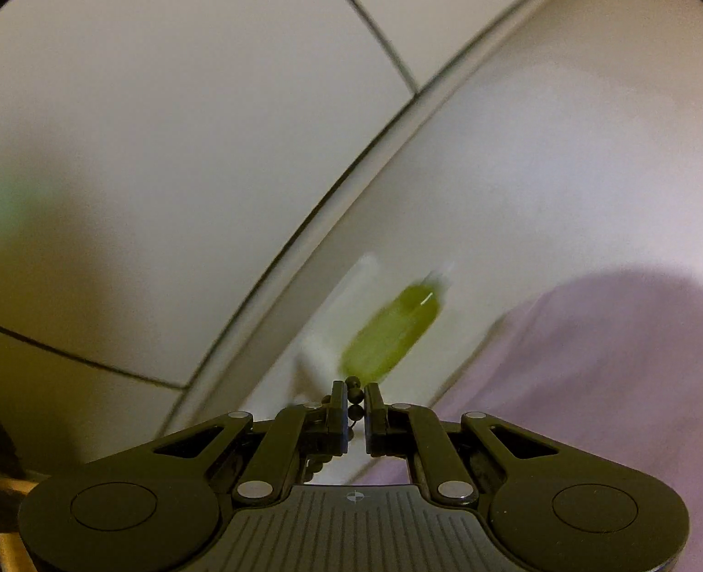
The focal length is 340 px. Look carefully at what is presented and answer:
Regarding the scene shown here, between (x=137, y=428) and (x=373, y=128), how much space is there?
674mm

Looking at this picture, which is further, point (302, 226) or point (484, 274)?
point (302, 226)

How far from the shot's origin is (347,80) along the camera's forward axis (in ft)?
1.39

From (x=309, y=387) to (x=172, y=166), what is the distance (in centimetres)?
32.6

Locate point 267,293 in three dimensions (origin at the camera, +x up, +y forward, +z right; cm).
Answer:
(-1.1, 52.6, -13.2)

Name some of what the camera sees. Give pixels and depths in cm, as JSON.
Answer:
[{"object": "mauve cloth", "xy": [584, 381], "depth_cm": 27.5}, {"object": "blurred green bottle", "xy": [392, 331], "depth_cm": 38.0}]

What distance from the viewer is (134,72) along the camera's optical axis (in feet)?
0.85

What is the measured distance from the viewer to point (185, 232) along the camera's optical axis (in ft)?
1.33

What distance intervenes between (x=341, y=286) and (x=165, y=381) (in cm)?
36.5

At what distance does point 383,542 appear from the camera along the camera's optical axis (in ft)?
0.13

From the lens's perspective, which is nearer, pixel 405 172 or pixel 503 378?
pixel 503 378

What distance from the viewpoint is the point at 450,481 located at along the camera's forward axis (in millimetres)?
55

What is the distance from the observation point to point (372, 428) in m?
0.09

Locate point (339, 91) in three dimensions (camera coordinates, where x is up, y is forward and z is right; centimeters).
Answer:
(27.7, 42.8, -1.7)

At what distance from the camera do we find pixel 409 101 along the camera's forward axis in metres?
0.51

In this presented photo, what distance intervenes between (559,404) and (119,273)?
1.768 ft

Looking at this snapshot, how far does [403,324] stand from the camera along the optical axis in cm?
37.9

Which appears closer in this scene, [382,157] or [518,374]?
[518,374]
